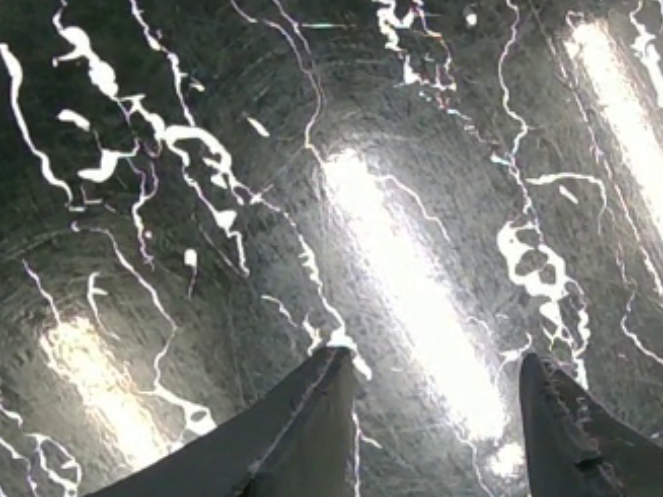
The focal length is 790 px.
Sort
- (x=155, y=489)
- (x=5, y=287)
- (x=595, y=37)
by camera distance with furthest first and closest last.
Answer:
(x=595, y=37) → (x=5, y=287) → (x=155, y=489)

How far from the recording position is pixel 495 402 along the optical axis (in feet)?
1.166

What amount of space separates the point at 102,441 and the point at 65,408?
19 mm

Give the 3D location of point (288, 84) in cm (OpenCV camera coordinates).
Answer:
(-1.6, -6.7, 33.0)

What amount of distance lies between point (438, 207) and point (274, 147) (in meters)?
0.074

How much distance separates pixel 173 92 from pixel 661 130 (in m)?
0.219

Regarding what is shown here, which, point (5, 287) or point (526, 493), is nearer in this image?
point (5, 287)

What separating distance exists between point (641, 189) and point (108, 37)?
23.9 cm

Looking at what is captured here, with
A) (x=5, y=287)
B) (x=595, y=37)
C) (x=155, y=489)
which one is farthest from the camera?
(x=595, y=37)

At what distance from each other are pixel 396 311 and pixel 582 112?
0.406 ft

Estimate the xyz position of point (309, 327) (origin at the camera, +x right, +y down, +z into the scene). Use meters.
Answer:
(-0.009, 0.034, 0.340)

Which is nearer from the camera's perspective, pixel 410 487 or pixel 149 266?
pixel 149 266

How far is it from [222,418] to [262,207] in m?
0.090

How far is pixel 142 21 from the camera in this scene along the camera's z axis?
1.051 ft

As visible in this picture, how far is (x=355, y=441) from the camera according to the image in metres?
0.348

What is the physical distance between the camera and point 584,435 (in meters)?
0.096

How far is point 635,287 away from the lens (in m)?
0.361

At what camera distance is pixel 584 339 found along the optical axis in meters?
0.359

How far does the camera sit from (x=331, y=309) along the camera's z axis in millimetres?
341

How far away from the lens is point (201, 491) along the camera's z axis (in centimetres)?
8.1

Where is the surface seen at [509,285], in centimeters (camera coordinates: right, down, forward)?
(8.1, 1.7, 35.1)

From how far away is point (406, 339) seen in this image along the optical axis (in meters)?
0.346

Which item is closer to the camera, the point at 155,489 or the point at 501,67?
the point at 155,489
